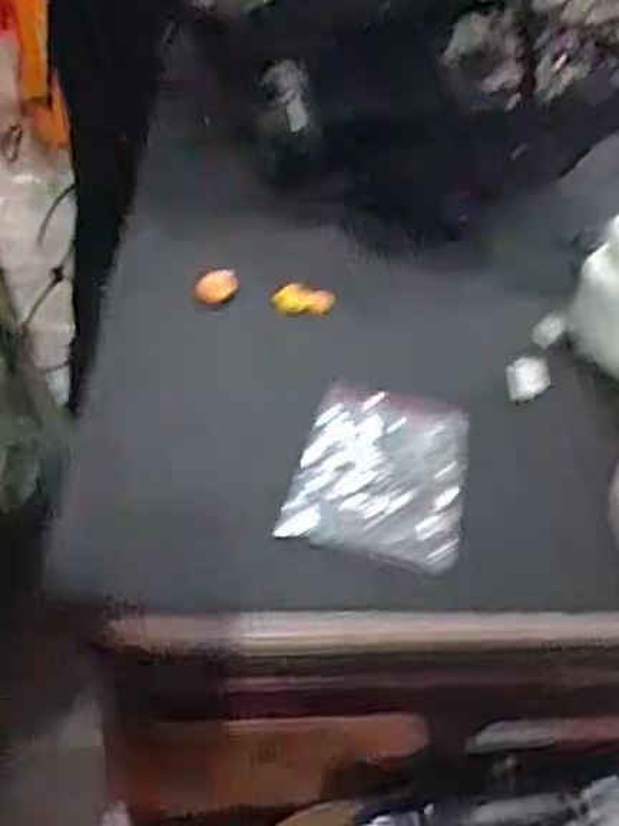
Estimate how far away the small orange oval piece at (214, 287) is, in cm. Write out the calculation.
Opposite edges: (194, 287), (238, 287)
True size ≈ 2.7 cm
Size in the image = 238 - 194 = 44 px
Focal length ≈ 910 px
Depth = focal length · true size / size in the image = 910 · 2.7 / 44 = 55.8 cm
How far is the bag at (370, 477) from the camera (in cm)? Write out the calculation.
Opposite edges: (292, 473), (463, 512)
True size ≈ 8.3 cm
Size in the image = √((463 - 292)² + (512 - 473)²) = 175 px
Depth = focal length · true size / size in the image = 910 · 8.3 / 175 = 43.2 cm
